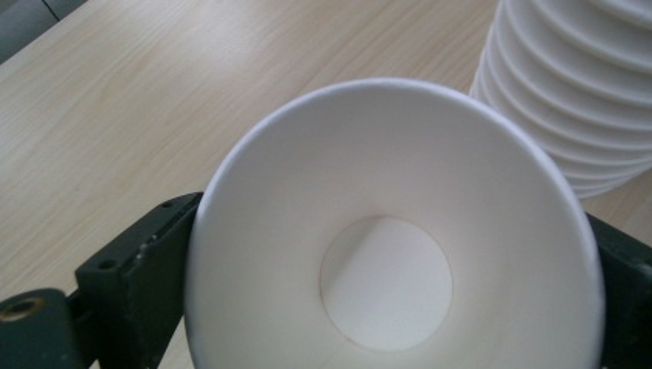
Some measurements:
Q1. What distance is the surface at (263, 228) from the camera at?
A1. around 94 mm

Q2. Tell me the distance from the viewpoint to the surface at (432, 23).
A2. around 216 mm

Q3. Measure the surface at (437, 56) to the surface at (5, 249), straight line.
A3. around 290 mm

